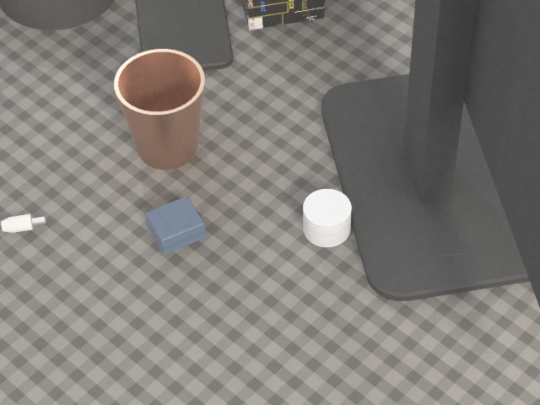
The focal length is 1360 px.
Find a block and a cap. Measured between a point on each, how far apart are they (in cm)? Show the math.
Block: pixel (175, 225), depth ≈ 103.0 cm
Cap: pixel (326, 218), depth ≈ 102.3 cm
Gap in the image plane ≈ 11.4 cm
Depth gap = 103.0 - 102.3 = 0.7 cm
Total distance = sqrt(gap in the image plane^2 + depth gap^2) = sqrt(11.4^2 + 0.7^2) = 11.4 cm
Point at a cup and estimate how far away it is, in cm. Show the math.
Location: (162, 92)
Edge pixels: (148, 51), (188, 161)
Span in the image = sqrt((188 - 148)^2 + (161 - 51)^2) = 117 px
Actual span ≈ 9.4 cm
Distance from the camera = focal length * actual span / span in the image = 1360 * 9.4 / 117 = 109.3 cm
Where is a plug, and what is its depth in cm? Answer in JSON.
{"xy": [21, 223], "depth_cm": 104.5}
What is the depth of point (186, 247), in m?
1.04
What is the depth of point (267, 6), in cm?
116.9
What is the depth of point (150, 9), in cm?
119.5
